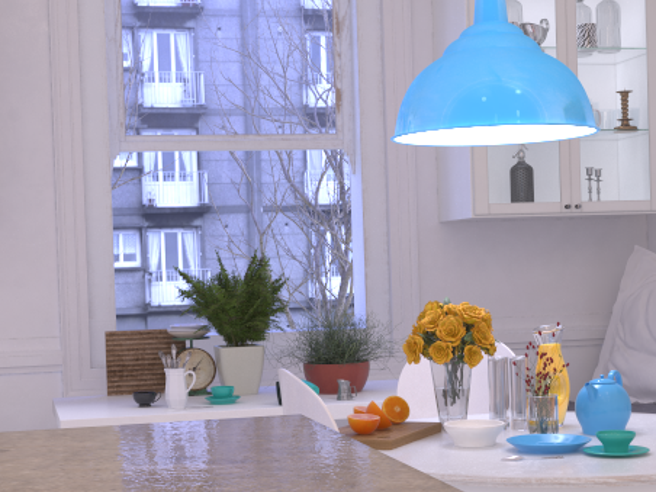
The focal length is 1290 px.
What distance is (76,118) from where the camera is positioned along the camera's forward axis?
4991 mm

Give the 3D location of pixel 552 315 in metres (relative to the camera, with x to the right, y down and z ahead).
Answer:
(0.95, 0.30, 5.46)

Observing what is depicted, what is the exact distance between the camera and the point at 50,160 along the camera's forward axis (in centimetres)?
496

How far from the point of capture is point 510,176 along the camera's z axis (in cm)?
500

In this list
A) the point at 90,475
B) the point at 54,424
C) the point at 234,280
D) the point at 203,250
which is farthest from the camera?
the point at 203,250

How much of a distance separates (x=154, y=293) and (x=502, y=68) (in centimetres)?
535

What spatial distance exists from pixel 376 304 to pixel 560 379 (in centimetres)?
198

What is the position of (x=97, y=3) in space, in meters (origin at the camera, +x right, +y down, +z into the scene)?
(-0.90, -0.95, 5.06)

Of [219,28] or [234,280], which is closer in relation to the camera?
[234,280]

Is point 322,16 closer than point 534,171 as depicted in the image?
No

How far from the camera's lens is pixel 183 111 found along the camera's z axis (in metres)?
5.24

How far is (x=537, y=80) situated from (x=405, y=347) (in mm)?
764

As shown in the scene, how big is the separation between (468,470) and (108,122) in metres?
2.79

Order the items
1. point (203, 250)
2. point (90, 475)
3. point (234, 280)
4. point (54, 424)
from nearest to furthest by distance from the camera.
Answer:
1. point (90, 475)
2. point (234, 280)
3. point (54, 424)
4. point (203, 250)

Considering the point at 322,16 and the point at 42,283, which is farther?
the point at 322,16

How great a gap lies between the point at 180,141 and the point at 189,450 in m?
3.67

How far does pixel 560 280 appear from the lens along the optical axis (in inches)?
215

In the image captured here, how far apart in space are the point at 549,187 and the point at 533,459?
2.34 m

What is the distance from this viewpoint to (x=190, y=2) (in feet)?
17.3

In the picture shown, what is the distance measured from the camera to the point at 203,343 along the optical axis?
16.8ft

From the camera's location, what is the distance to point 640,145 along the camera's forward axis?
16.8ft

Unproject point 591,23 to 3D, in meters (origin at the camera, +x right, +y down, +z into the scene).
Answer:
(1.03, -0.87, 5.09)

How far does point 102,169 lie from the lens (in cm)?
505
